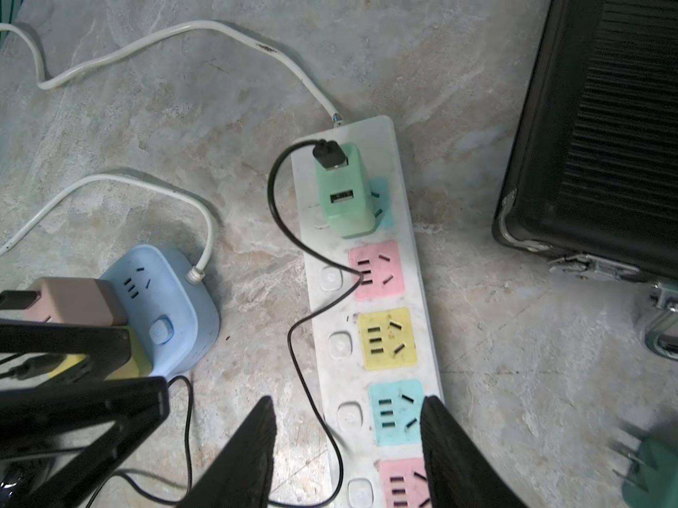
Operator: left or right to line up w/ the white power strip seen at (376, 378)?
Robot: Hmm, right.
Operator: How far ahead of the fingertips is the white power strip, measured along the gripper's pointing direction? (Unit: centimetres)
Robot: 7cm or so.
